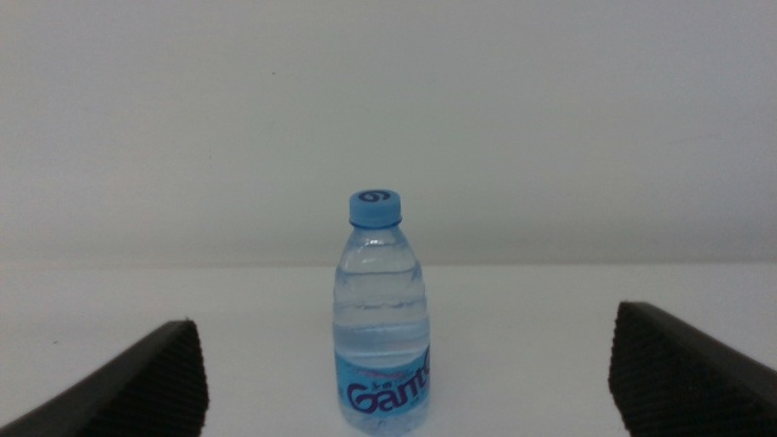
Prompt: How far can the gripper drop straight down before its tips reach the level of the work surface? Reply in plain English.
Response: The drop is 21.6 cm.

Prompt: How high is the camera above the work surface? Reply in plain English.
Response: The camera is at 29.4 cm.

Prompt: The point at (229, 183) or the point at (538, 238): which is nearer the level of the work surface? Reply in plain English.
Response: It's the point at (538, 238).

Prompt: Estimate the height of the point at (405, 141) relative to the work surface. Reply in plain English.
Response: Its height is 11.7 cm.

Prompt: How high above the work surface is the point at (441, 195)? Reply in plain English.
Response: It's 5.3 cm up.

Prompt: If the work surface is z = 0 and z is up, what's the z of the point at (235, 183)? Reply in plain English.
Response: Its height is 6.2 cm.

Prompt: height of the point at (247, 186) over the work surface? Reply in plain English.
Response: It's 5.9 cm up.

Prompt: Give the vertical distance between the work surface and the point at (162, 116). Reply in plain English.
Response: It's 13.9 cm up.

